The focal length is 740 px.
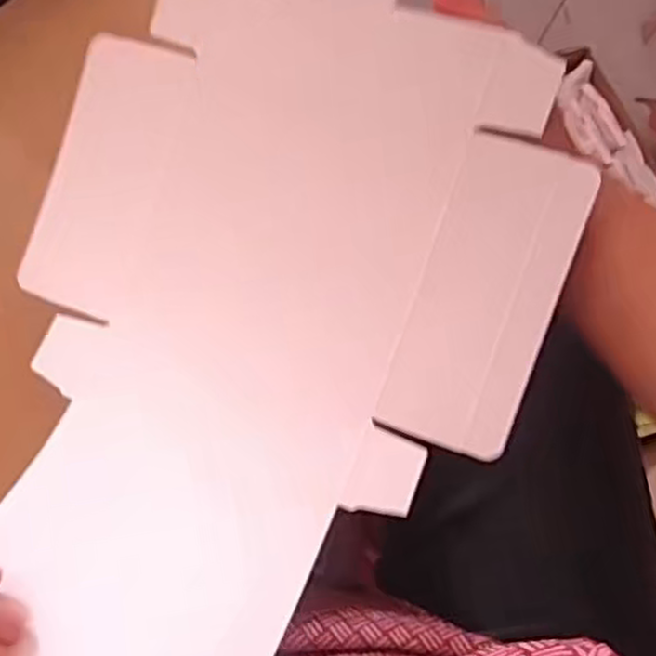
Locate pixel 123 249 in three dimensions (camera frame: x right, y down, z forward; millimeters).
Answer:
(-97, -37, 342)

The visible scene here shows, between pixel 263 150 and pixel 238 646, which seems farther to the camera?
pixel 263 150

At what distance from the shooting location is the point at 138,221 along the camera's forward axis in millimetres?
344

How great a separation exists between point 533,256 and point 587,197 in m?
0.031

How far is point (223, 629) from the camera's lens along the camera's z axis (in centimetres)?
26.3

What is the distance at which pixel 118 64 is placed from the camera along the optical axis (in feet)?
1.117

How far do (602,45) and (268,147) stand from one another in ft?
2.934

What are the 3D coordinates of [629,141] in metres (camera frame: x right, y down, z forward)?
(0.348, -0.217, 0.910)

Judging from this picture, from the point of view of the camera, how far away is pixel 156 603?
0.266 m

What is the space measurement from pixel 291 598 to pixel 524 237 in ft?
0.565

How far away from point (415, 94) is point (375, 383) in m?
0.124

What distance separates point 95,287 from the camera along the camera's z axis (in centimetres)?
33.8

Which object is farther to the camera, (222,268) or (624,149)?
(624,149)

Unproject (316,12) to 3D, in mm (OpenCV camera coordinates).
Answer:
(-6, -137, 327)

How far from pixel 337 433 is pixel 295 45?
0.172 metres

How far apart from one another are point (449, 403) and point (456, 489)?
0.112 meters

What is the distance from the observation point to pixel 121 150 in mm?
343

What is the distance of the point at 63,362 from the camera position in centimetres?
32.9

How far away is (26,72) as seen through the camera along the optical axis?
467mm

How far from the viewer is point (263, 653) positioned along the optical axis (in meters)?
0.256

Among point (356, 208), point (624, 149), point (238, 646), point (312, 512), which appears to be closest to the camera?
point (238, 646)

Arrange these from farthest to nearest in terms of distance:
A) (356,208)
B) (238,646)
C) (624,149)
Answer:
(624,149) > (356,208) > (238,646)

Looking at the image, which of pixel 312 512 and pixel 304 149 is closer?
pixel 312 512
